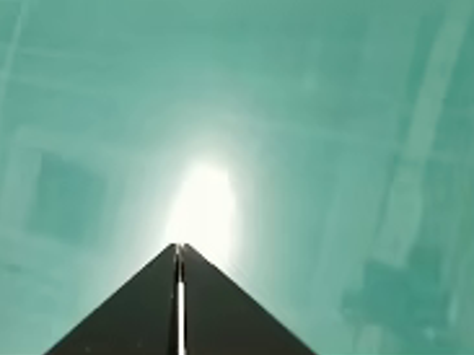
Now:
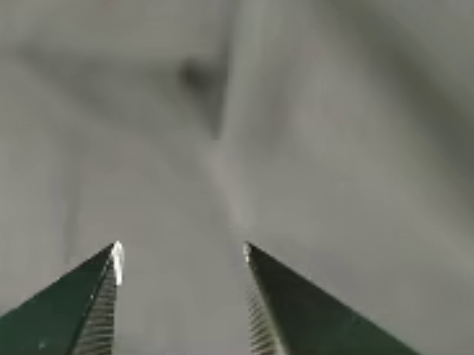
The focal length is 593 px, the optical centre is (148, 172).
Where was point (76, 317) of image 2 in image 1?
on the gripper
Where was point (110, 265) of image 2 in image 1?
on the gripper
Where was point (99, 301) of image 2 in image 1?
on the gripper
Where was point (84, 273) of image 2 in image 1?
on the gripper
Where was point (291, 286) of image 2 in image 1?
on the gripper
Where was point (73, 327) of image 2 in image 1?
on the gripper
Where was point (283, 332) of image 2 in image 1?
on the gripper
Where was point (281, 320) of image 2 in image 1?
on the gripper
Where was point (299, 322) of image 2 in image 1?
on the gripper
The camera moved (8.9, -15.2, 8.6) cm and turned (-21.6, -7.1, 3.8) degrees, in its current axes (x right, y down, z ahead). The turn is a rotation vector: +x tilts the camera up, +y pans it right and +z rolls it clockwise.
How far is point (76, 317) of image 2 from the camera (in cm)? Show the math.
Match in image 1: it moves with the camera, so can't triangulate
Depth ≈ 12.4 cm
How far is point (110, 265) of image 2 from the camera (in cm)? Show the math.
Match in image 1: it moves with the camera, so can't triangulate
Depth ≈ 15.3 cm
